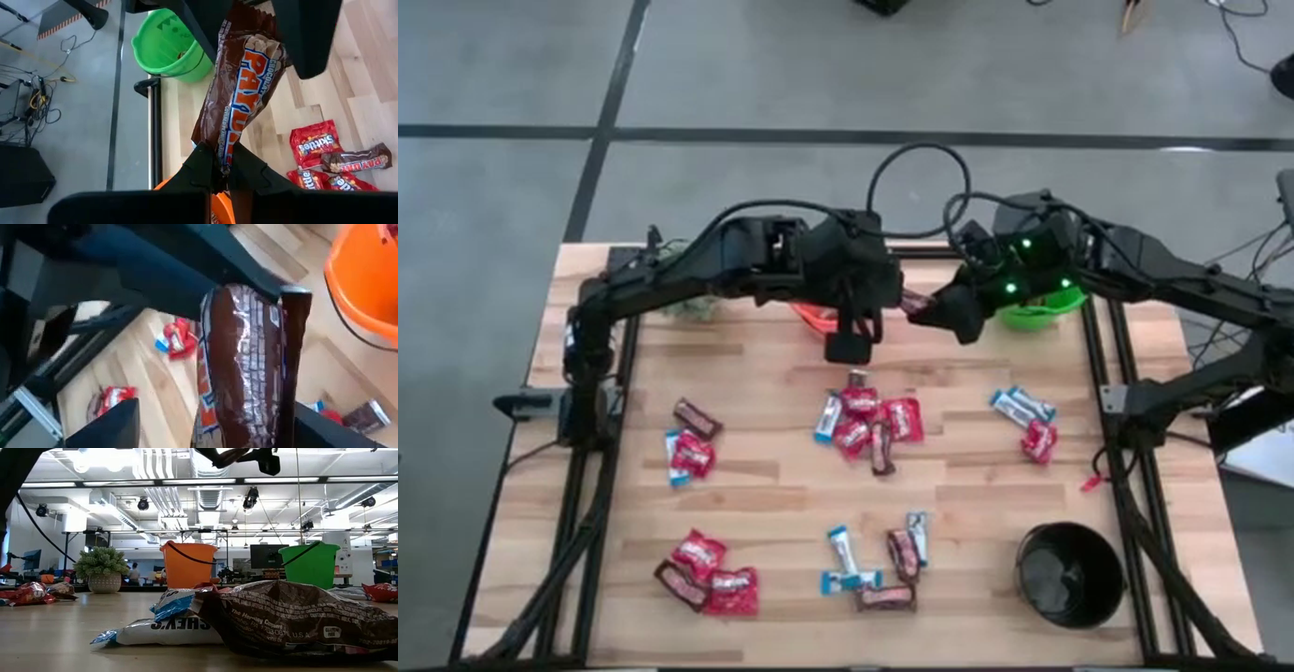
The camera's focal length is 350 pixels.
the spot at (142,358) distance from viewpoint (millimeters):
643
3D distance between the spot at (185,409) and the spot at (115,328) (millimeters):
264
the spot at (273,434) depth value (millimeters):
88
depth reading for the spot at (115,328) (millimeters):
707
